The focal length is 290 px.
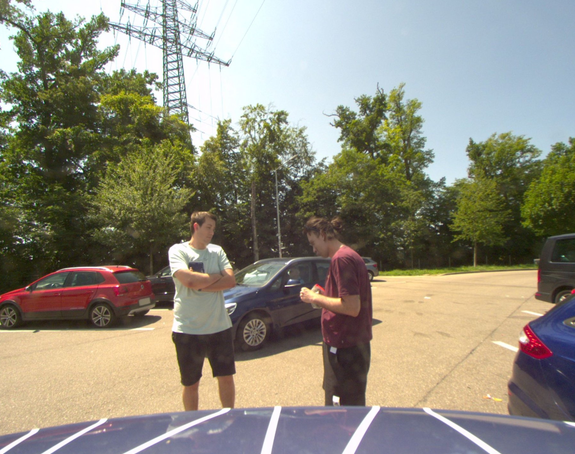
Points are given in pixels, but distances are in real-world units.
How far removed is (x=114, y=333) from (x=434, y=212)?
37141 millimetres

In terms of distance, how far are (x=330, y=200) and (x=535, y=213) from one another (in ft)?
58.9

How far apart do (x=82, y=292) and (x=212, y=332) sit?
20.4ft

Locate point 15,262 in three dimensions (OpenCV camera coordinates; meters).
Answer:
(-17.84, 2.36, 18.28)

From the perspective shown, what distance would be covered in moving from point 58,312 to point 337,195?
26775mm

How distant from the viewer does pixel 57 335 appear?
651 centimetres

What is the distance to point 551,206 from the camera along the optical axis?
2649 centimetres

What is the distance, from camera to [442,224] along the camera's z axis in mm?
36428

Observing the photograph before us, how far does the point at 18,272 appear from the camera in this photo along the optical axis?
1810 centimetres

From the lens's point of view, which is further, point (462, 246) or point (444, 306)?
point (462, 246)

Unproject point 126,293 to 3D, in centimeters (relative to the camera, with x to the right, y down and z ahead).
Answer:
(-391, 162, 676)

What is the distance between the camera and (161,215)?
1620 centimetres

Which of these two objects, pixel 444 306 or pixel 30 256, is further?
pixel 30 256

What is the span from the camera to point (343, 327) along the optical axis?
1.58m

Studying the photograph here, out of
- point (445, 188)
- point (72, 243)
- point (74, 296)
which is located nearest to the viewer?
point (74, 296)

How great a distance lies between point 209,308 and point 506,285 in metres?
16.9

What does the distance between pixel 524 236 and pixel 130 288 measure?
46.1 metres

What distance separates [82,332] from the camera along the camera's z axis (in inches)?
265

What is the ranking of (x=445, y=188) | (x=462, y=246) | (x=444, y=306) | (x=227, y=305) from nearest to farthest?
(x=227, y=305)
(x=444, y=306)
(x=462, y=246)
(x=445, y=188)

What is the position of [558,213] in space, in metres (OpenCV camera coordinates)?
(22.74, -1.02, 25.47)

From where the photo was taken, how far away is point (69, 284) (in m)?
6.71

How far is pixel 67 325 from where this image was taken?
749cm

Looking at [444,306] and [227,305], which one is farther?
[444,306]
